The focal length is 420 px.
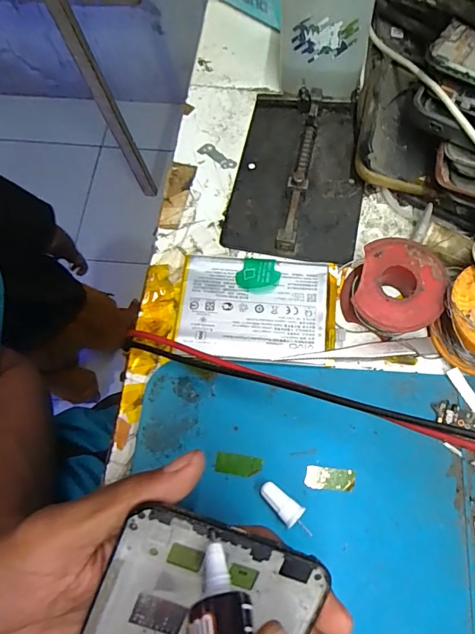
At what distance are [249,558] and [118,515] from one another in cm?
4.6

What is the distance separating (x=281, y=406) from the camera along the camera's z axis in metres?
0.22

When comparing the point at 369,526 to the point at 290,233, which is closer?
the point at 369,526

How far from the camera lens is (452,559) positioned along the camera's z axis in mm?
184

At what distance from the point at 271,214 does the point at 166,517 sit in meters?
0.18

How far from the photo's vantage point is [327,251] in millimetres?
247

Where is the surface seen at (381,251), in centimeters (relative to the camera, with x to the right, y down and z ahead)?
(7.7, -3.5, 22.0)

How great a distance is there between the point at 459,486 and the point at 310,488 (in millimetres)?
75

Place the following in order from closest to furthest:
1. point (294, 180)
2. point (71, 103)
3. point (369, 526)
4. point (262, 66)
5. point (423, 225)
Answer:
point (369, 526)
point (423, 225)
point (294, 180)
point (262, 66)
point (71, 103)

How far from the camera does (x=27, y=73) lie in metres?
1.63

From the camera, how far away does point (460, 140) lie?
0.22 metres

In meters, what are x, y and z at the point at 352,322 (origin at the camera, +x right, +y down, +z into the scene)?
(0.066, 0.004, 0.232)

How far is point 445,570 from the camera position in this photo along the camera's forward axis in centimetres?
18.2

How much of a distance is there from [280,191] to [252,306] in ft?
0.26

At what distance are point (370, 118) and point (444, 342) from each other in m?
0.14

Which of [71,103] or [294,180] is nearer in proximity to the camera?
[294,180]

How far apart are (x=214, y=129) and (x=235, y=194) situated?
5.3cm

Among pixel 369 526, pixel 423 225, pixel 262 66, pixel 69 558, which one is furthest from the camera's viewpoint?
pixel 262 66

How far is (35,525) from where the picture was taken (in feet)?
0.47

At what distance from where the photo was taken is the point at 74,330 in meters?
0.88

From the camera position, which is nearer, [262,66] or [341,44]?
[341,44]

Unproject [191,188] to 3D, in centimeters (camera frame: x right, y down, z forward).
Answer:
(-2.6, -7.9, 27.6)

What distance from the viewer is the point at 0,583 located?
141mm
